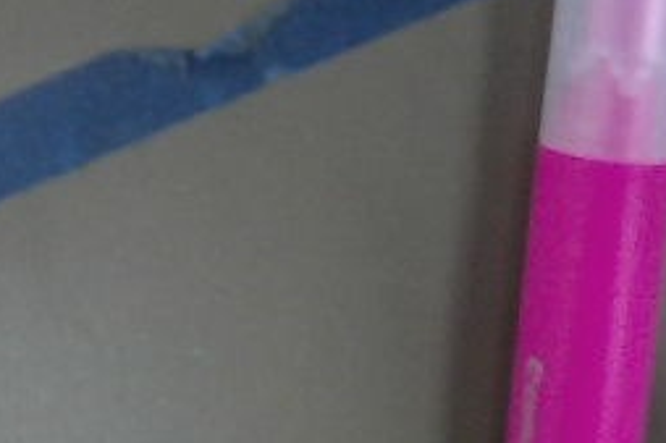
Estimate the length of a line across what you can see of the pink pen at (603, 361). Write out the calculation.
Physical span ≈ 1.5 cm
Endpoints: (518, 351), (651, 368)
Apparent span = sqrt((651 - 518)^2 + (368 - 351)^2) = 134 px
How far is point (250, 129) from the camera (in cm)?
14.0
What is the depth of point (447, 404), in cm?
15.0
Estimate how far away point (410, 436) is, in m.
0.15
